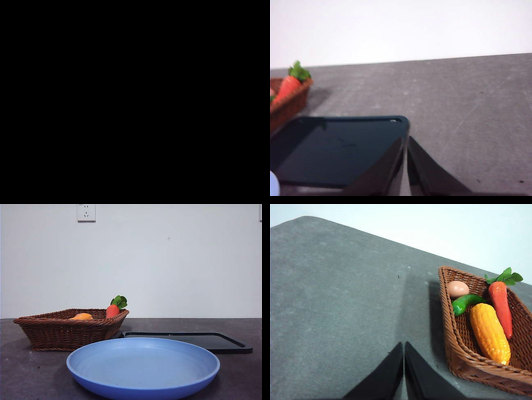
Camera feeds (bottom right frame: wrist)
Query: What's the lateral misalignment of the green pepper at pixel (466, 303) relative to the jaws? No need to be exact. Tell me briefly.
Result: Just about 13 centimetres right.
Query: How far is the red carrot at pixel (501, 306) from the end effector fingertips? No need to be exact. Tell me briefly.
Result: approx 35 centimetres
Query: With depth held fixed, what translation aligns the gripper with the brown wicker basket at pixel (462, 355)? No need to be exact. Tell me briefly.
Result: The move is 7 centimetres right and 6 centimetres down.
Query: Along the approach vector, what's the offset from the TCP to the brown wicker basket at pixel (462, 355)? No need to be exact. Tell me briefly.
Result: Looks like 8 centimetres.
